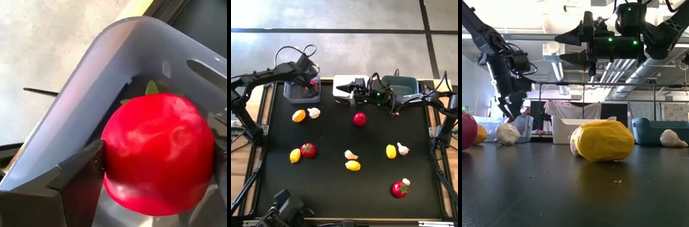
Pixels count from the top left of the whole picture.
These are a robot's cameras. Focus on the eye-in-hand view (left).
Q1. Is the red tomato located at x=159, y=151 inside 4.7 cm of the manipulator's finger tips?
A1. yes

